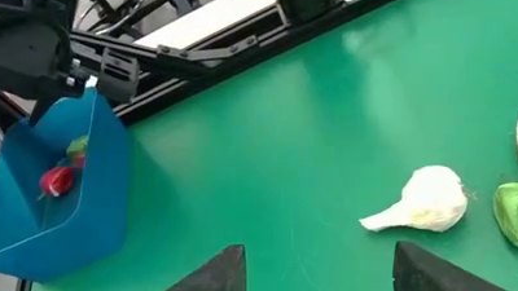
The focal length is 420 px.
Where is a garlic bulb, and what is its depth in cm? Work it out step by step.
Position in the image: (430, 207)
Opposite edges: (402, 191), (437, 231)
Apparent size = sqrt((437 - 402)**2 + (231 - 191)**2) = 53 px
True size ~ 3.4 cm
Distance from the camera = focal length * true size / apparent size = 420 * 3.4 / 53 = 26.9 cm
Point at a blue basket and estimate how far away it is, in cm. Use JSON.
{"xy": [39, 237], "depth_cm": 34.4}
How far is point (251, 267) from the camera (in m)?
0.33
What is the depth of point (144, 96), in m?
0.49
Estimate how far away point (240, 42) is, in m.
0.47
